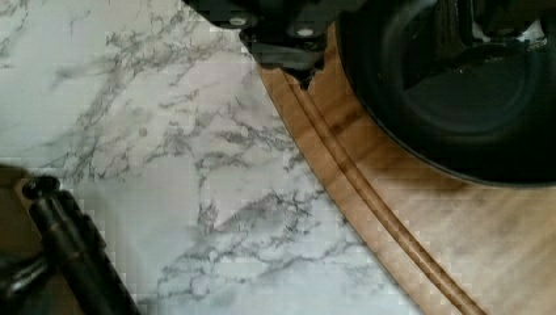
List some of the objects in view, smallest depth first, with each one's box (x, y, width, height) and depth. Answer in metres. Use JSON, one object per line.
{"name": "black plastic part", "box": [29, 190, 110, 125], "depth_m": 0.202}
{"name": "round wooden cutting board", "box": [260, 28, 296, 287], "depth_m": 0.247}
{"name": "black frying pan", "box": [337, 0, 219, 186], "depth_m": 0.256}

